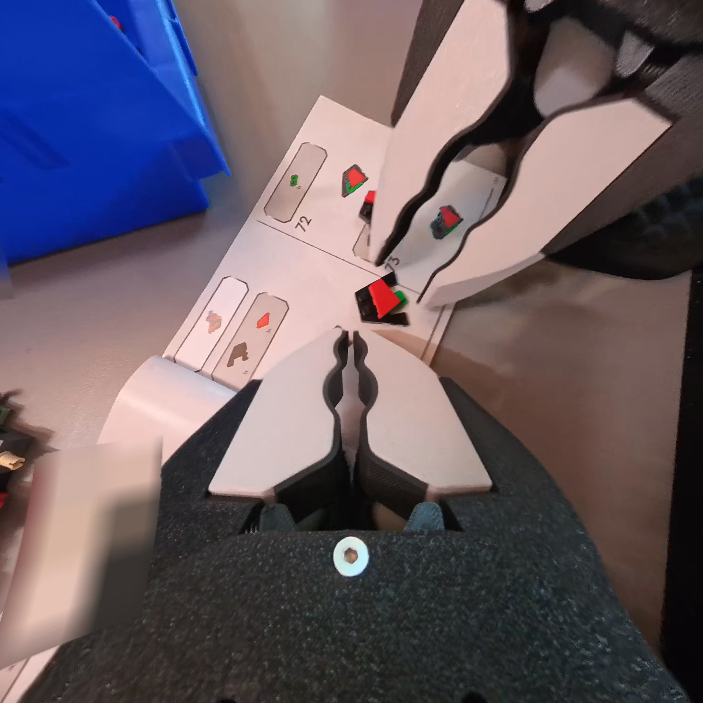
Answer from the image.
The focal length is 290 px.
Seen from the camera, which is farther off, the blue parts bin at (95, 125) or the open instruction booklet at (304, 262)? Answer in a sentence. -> Out of the blue parts bin at (95, 125) and the open instruction booklet at (304, 262), the one further from the camera is the open instruction booklet.
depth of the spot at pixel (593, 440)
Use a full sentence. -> The distance between the camera and the spot at pixel (593, 440) comes out to 15.7 cm.
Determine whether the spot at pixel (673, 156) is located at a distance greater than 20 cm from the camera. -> No
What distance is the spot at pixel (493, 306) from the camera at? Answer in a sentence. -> The distance between the lens and the spot at pixel (493, 306) is 16.8 cm.
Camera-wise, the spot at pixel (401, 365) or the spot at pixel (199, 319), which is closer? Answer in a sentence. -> Of the spot at pixel (401, 365) and the spot at pixel (199, 319), the one in front from the camera's view is the spot at pixel (401, 365).
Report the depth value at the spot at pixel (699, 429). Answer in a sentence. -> In this image, the depth of the spot at pixel (699, 429) is roughly 15.7 cm.
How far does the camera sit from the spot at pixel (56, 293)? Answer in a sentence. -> Along the camera's viewing axis, the spot at pixel (56, 293) is 15.6 cm out.
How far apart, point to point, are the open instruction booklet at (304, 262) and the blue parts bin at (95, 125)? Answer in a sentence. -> Going straight from the open instruction booklet at (304, 262) to the blue parts bin at (95, 125) covers 9.4 cm.
